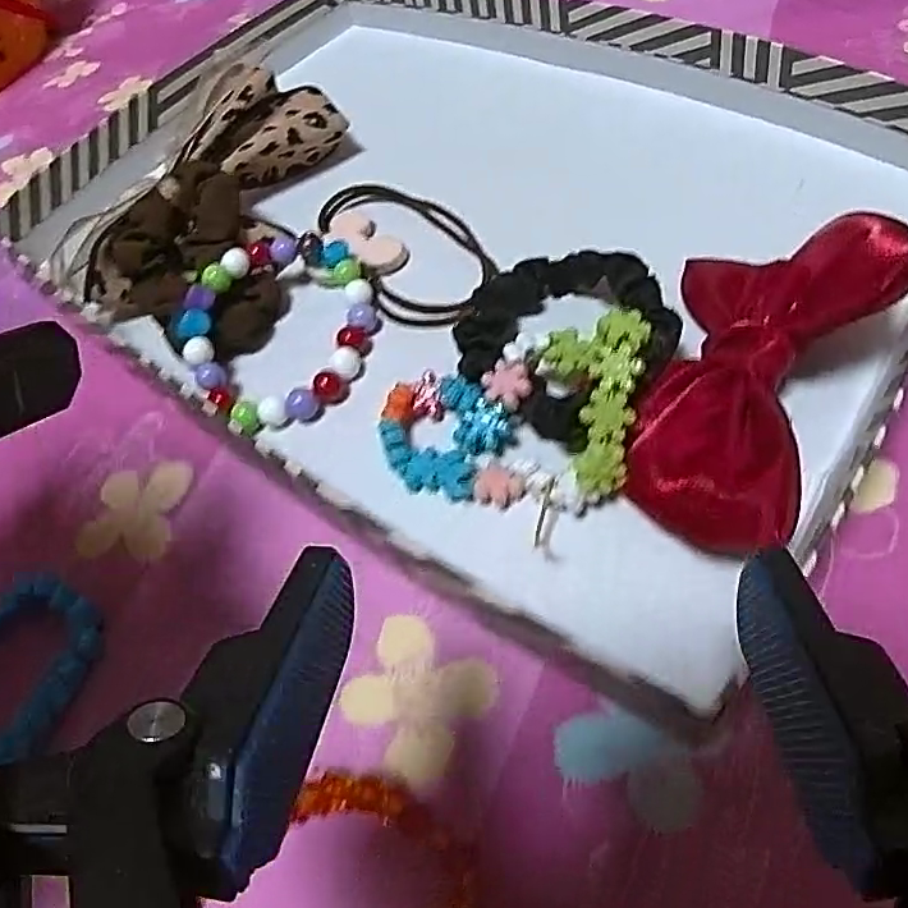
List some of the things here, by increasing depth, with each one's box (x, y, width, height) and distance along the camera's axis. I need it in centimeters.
1. colorful flower bracelet: [379, 307, 273, 238]; 19.4 cm
2. colorful beaded bracelet: [377, 373, 138, 128]; 20.8 cm
3. black scrunchie: [454, 251, 229, 200]; 23.3 cm
4. colorful beaded bracelet: [169, 231, 211, 205]; 25.5 cm
5. black hair tie: [317, 183, 182, 144]; 25.6 cm
6. brown bow hair tie: [84, 61, 264, 298]; 29.0 cm

